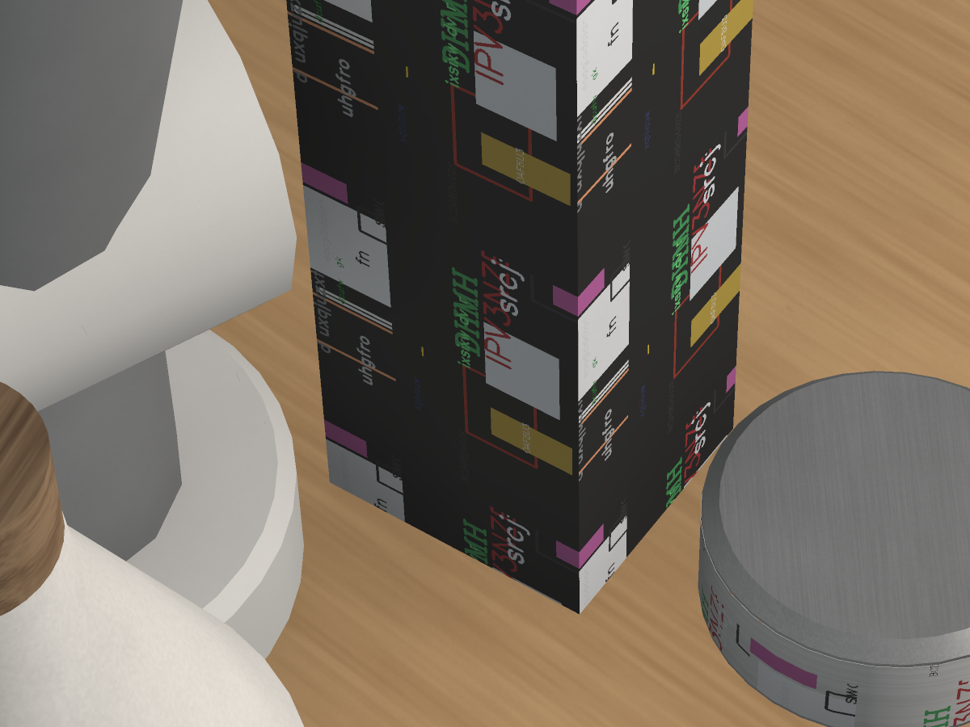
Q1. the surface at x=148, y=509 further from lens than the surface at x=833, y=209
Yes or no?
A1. No.

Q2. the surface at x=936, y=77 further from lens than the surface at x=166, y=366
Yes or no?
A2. Yes.

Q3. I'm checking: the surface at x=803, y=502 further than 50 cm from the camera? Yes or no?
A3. Yes.

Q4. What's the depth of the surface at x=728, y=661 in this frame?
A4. I'd say 79.4 cm.

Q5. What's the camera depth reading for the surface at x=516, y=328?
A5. About 74.7 cm from the camera.

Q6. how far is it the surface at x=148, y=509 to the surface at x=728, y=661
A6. They're about 13.6 cm apart.

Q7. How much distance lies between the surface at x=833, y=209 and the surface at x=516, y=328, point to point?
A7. Around 17.1 cm, point to point.

